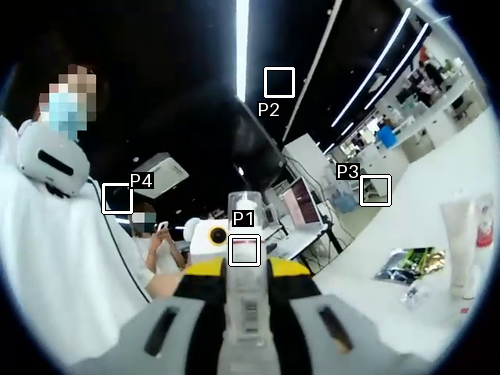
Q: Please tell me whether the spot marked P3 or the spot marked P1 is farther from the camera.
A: spot marked P3
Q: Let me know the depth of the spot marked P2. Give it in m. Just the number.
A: 2.39
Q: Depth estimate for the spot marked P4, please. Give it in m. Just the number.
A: 2.60
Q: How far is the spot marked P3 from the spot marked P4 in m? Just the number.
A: 5.27
